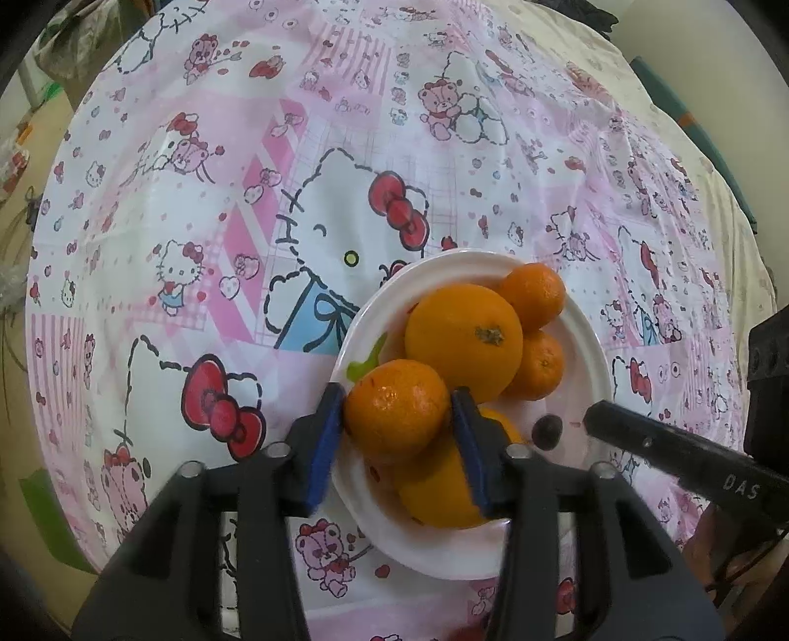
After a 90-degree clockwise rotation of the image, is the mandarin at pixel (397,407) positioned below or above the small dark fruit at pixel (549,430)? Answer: above
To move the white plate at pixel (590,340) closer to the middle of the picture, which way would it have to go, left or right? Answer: left
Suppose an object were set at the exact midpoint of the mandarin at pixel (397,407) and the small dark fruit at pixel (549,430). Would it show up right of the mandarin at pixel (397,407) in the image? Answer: yes
